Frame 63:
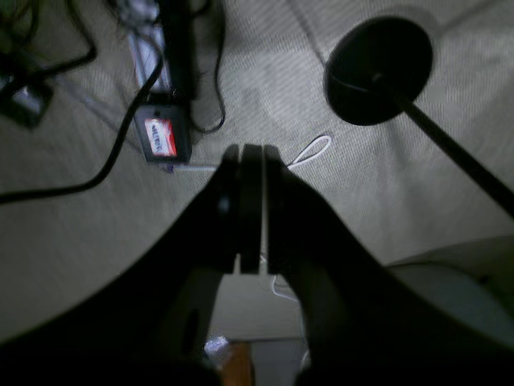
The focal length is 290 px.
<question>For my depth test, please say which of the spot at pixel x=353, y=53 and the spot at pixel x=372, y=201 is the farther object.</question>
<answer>spot at pixel x=372, y=201</answer>
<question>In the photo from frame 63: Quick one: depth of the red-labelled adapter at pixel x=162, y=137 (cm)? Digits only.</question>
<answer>61.9</answer>
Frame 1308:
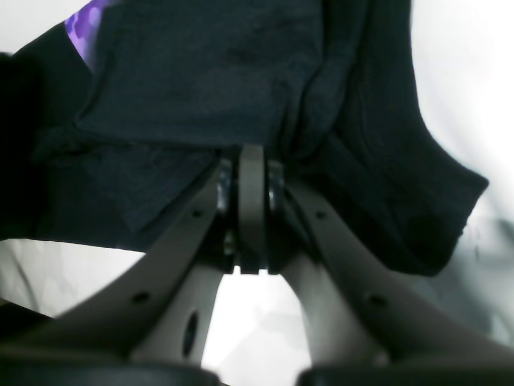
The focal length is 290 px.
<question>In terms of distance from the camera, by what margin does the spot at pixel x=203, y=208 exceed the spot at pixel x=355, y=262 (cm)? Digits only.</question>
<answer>2.1</answer>
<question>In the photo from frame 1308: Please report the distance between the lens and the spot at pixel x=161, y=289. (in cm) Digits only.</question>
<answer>5.9</answer>
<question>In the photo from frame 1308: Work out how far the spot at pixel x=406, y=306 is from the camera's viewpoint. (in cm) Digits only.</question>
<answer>5.6</answer>
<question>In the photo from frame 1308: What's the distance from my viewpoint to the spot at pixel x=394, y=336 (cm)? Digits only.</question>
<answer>5.0</answer>
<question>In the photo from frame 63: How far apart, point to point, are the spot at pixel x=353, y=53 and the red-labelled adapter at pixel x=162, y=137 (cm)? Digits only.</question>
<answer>42.6</answer>
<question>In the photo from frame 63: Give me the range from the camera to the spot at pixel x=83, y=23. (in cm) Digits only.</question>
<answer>55.2</answer>
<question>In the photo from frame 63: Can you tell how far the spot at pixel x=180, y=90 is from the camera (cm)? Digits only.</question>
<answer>58.0</answer>
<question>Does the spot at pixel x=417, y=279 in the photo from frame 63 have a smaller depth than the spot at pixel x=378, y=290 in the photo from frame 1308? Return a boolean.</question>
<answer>false</answer>
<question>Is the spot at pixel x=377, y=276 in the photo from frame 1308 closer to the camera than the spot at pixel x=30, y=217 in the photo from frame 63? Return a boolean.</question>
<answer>true</answer>
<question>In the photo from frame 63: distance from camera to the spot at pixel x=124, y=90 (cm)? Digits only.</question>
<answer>63.9</answer>
